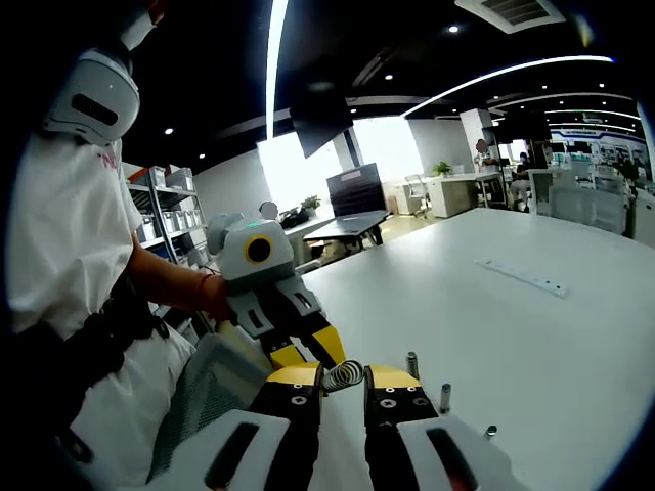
> For this photo, is the point at (447, 265) or the point at (446, 117) closer to the camera?
point at (447, 265)
> How far is the point at (422, 131) from where the picture was taken, in cm? Digits only.
453.5
> Distance from the point at (354, 340) to the point at (422, 131), in cm? Digits only.
582.1
> How far is the point at (354, 340) from me, looking through this camera, in cm? Digits only.
41.8
> Between the point at (513, 167) and the point at (350, 221), which is at greater depth?
point at (513, 167)
> What's the depth to the point at (387, 352), in cm? Digits only.
36.0
